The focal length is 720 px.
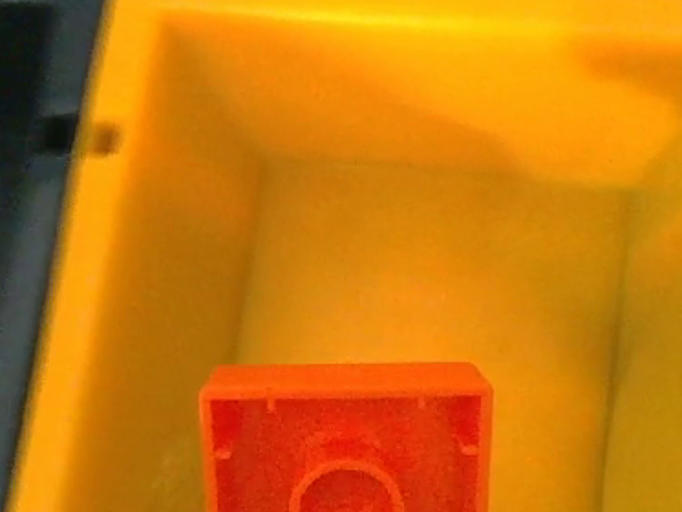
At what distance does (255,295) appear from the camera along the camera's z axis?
0.195m

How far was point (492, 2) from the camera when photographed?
12.3 centimetres

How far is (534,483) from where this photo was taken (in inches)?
6.91

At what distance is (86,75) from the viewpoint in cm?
13.1

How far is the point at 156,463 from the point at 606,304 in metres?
0.116

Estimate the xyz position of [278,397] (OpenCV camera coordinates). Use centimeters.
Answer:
(-0.6, 1.5, 7.3)

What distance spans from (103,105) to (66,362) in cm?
4.6

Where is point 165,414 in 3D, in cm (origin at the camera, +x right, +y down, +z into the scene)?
(-3.7, 3.3, 14.8)

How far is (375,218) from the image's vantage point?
0.195m

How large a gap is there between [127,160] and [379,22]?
1.97 inches

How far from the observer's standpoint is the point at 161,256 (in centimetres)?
14.1

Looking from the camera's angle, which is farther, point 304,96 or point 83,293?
point 304,96

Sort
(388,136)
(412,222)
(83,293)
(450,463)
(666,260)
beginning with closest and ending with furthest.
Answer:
(450,463), (83,293), (666,260), (388,136), (412,222)

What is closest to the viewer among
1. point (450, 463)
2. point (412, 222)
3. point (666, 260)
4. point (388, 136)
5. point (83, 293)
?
point (450, 463)

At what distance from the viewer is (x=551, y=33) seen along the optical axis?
121 mm

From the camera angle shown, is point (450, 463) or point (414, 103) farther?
point (414, 103)

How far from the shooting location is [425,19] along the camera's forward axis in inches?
4.91

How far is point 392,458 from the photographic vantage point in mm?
76

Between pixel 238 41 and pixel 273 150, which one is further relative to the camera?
pixel 273 150

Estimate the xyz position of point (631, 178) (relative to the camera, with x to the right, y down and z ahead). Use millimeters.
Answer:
(71, -19, 176)

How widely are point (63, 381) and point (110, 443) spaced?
0.016 m

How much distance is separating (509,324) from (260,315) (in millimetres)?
66

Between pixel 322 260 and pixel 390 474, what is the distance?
0.405 ft
